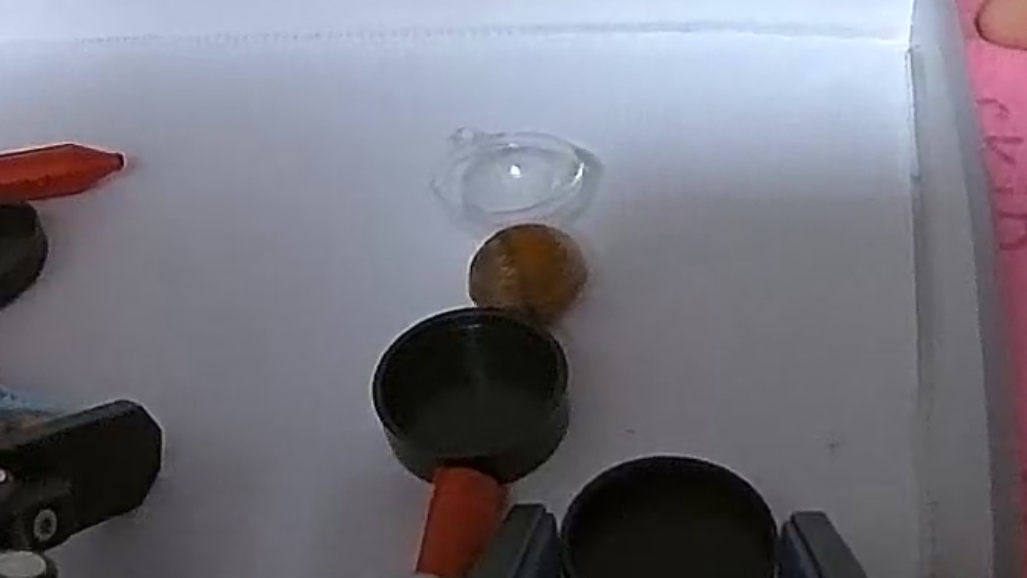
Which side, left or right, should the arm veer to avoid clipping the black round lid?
left
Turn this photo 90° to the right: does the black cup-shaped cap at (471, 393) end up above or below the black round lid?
above
